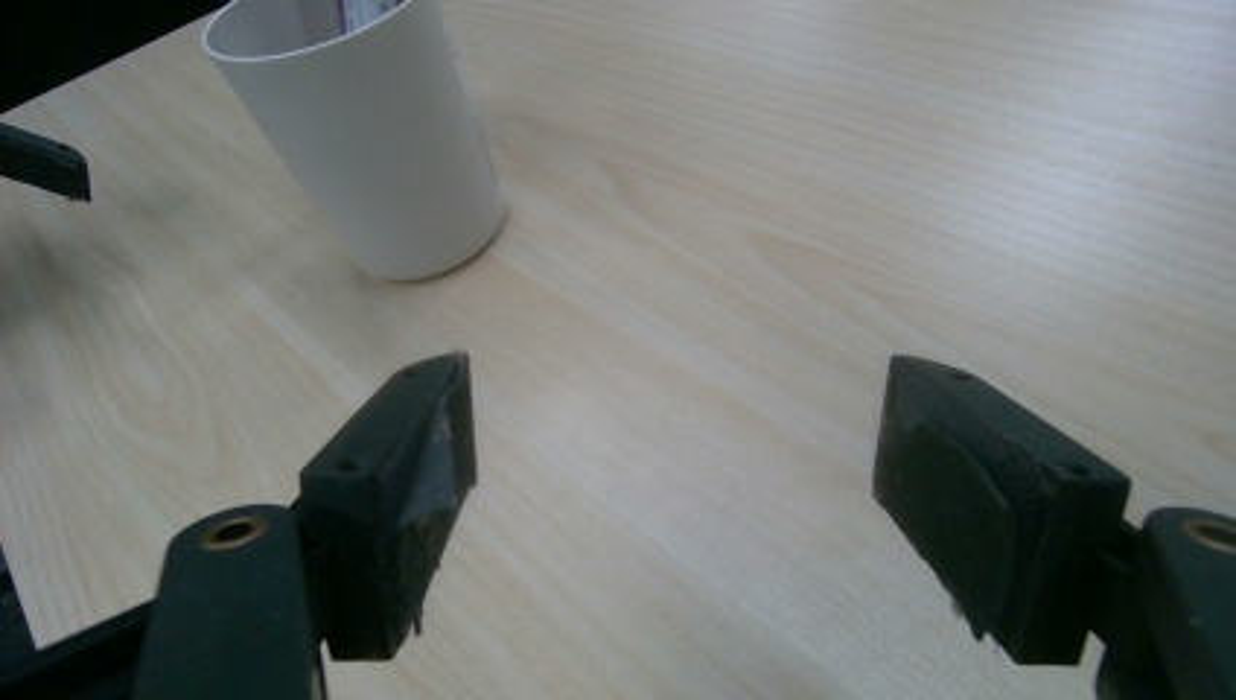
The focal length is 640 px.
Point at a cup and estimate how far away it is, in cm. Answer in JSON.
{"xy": [354, 97], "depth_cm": 19.5}
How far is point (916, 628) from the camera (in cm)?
15.2
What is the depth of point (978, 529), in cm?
7.7
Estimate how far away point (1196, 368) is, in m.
0.180
